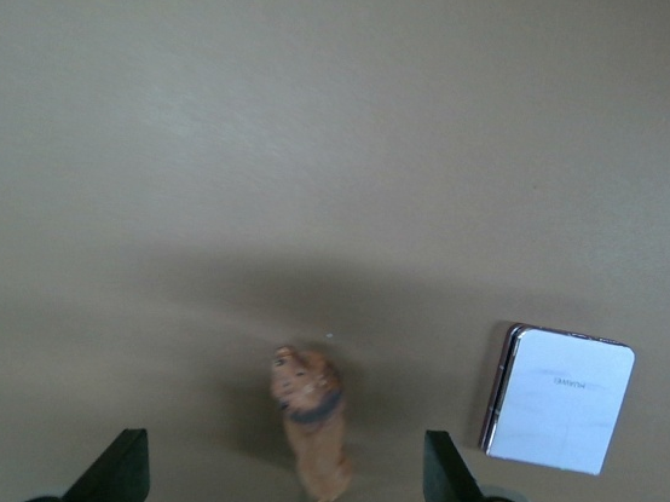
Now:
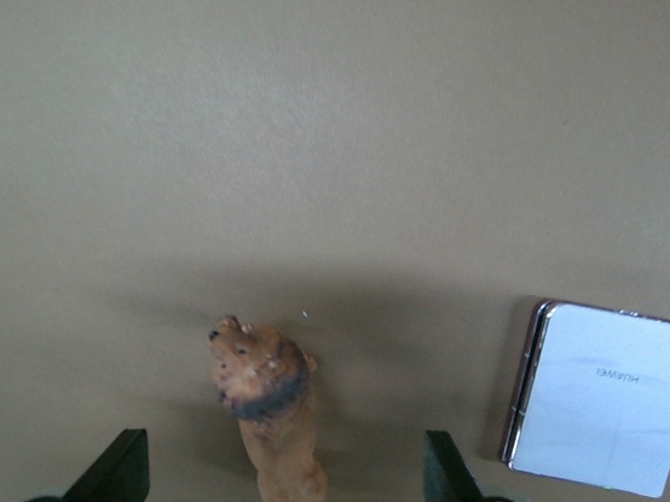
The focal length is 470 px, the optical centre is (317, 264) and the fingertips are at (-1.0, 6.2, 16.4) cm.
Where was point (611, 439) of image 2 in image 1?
[564, 431]
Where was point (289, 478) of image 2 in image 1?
[326, 465]
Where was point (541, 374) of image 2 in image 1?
[512, 382]
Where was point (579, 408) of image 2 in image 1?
[541, 408]
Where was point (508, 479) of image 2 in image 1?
[490, 469]
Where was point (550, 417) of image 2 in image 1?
[518, 415]
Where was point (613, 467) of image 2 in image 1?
[565, 452]
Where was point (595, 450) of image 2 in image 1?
[551, 440]
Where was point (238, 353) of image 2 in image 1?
[298, 375]
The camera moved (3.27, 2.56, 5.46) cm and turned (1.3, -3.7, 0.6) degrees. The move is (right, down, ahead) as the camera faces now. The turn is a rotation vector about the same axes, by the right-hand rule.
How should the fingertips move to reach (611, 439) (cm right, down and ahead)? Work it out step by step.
Match in image 1: (564, 431)
Lens distortion: small
Corrected for the turn = (564, 431) rotated by (-1.3, 3.7, -0.6) degrees = (608, 447)
Disparity in y = 447 - 439 = 8 px, too small to triangulate
Depth by eye ≈ 22.2 cm
Right of the camera ≈ 14.1 cm
Down from the camera ≈ 8.4 cm
Offset = (right, down, depth) - fingertips = (14.1, 8.4, 22.2) - (-1.0, 6.2, 16.4) = (15.1, 2.2, 5.8) cm
Between the fingers? no
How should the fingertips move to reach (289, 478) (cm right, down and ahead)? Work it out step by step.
Match in image 1: (326, 465)
Lens distortion: small
Corrected for the turn = (326, 465) rotated by (-1.3, 3.7, -0.6) degrees = (359, 478)
Disparity in x = 359 - 289 = 70 px
Pixels from centre = 359 - 317 = 42 px
Depth = (focal length × move right - pixels from centre × move ahead) / disparity = (470 × 3.27 - 42 × 5.46) / 70 = (1536.9 - 229.32) / 70 = 1307.58 / 70 = 18.7 cm
Right of the camera = (x - centre x) × depth / focal length = (289 - 317) × 18.7 / 470 = -1.1 cm
Down from the camera = (y - centre y) × depth / focal length = (478 - 264) × 18.7 / 470 = 8.5 cm
Offset = (right, down, depth) - fingertips = (-1.1, 8.5, 18.7) - (-1.0, 6.2, 16.4) = (-0.1, 2.3, 2.3) cm
Between the fingers? no
